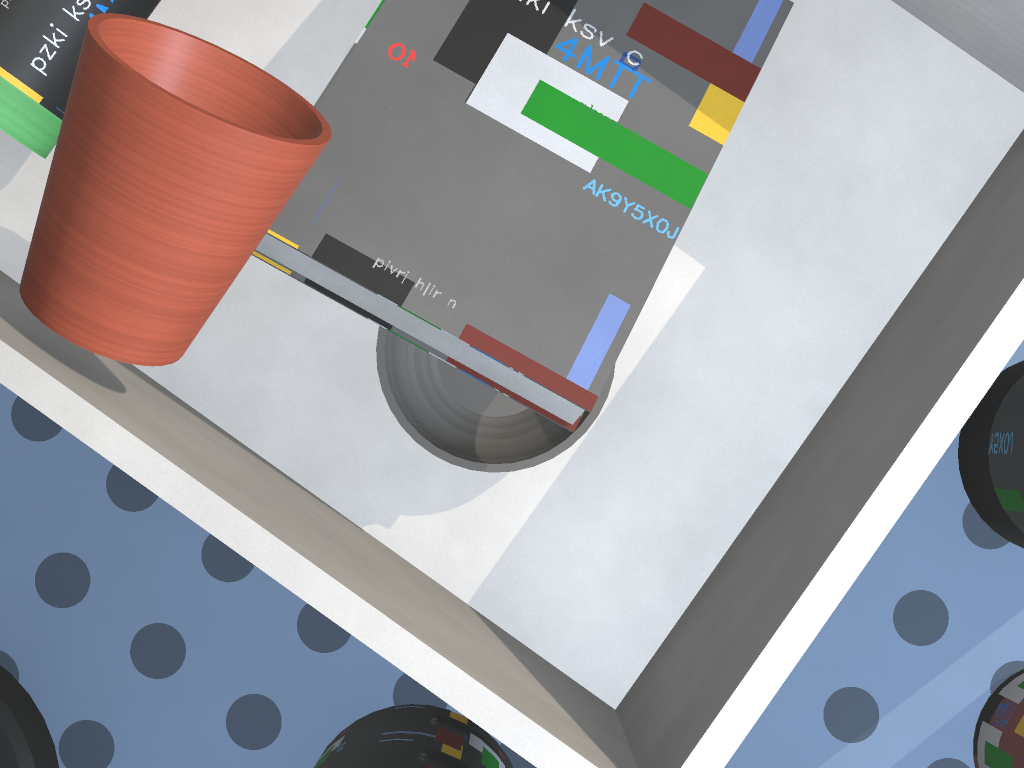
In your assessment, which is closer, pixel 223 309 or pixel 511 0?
pixel 511 0

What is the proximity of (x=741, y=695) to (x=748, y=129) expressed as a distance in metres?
0.25

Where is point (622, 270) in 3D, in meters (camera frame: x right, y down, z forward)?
(0.037, -0.038, 0.540)

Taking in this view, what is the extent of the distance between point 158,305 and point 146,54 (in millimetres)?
82

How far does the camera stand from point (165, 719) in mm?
613

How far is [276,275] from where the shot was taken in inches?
24.28

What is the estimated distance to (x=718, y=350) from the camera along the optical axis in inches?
24.22

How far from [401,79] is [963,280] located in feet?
0.65

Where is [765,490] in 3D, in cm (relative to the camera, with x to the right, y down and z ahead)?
(9.6, 4.0, 61.3)

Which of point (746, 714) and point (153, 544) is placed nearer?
point (746, 714)

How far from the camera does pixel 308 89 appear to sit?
0.62m

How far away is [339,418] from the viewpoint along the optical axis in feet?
2.02

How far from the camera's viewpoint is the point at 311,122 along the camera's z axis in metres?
0.50

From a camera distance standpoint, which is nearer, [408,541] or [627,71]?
[627,71]

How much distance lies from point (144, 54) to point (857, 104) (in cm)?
27.3

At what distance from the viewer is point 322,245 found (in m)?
0.52

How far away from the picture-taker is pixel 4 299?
1.772 ft

